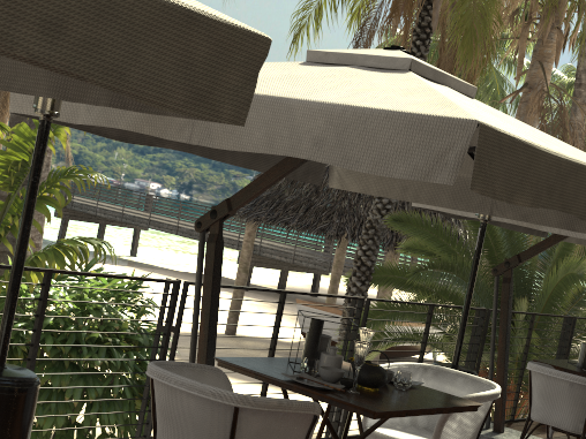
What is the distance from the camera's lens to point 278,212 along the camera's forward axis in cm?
2373

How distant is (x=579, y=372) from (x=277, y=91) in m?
4.25

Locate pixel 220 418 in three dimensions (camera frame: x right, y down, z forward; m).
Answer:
(-0.27, 0.75, 3.83)

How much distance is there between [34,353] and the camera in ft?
15.8

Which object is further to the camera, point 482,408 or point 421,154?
point 482,408

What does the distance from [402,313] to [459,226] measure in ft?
35.5

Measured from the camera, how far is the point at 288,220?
23500 millimetres

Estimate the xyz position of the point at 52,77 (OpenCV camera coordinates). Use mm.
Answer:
(-650, -384, 2804)

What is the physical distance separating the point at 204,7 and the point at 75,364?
29.8ft

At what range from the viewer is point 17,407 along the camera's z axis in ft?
11.9

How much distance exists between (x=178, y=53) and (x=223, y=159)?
3597 millimetres

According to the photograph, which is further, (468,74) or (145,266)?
(145,266)

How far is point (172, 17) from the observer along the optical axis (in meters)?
2.09

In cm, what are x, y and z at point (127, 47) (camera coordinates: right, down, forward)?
(-32, -33, 202)

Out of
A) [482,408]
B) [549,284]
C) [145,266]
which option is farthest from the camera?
[145,266]

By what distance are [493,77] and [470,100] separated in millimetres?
41314

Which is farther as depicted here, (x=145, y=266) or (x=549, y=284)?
(x=145, y=266)

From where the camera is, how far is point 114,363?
10758mm

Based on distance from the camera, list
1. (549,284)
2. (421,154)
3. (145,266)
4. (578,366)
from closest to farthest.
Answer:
1. (421,154)
2. (578,366)
3. (549,284)
4. (145,266)

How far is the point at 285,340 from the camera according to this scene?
27106 millimetres

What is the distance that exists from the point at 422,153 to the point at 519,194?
41 centimetres

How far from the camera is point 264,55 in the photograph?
2320 mm

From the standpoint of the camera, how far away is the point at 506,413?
14.1 metres
